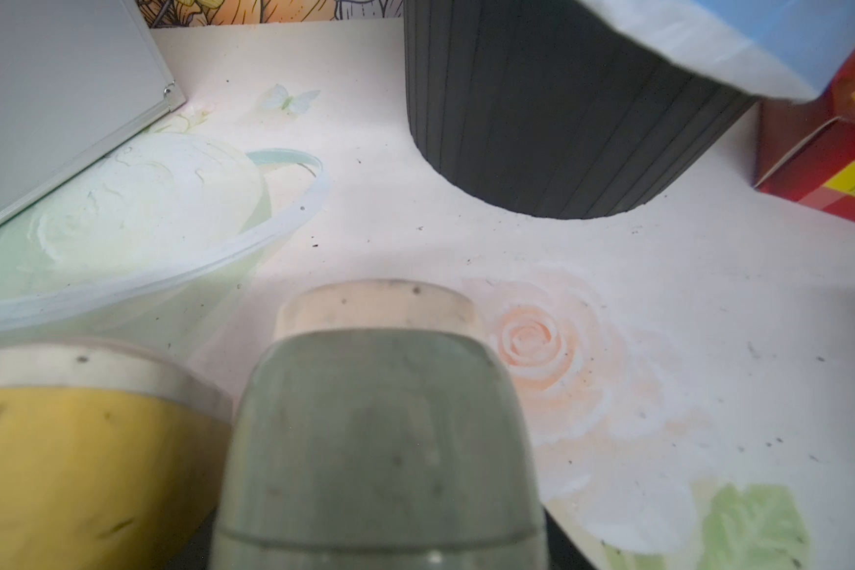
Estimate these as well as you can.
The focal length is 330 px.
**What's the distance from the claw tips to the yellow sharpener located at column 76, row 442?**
7.0 cm from the fingertips.

